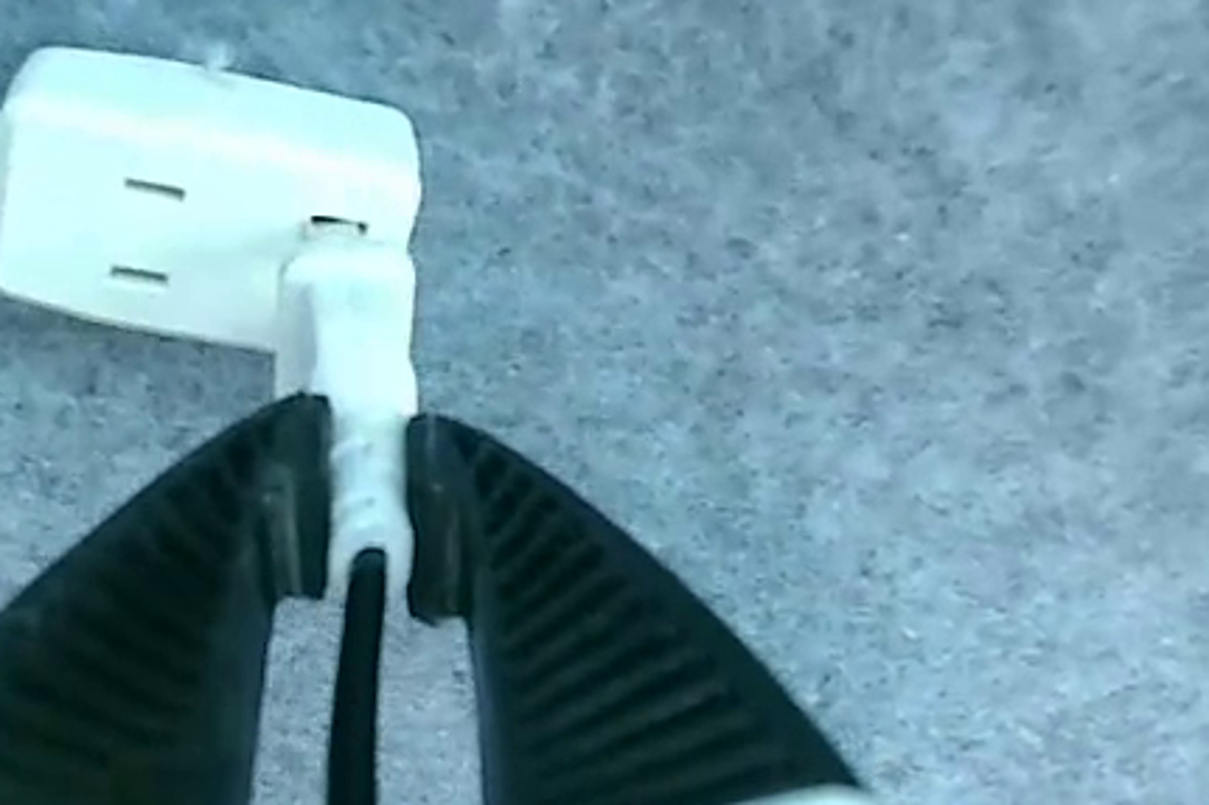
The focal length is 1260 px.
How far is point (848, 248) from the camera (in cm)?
17.2
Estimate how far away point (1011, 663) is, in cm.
21.2
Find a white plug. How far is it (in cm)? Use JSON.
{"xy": [152, 189], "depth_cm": 14.9}
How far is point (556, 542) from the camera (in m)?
0.108
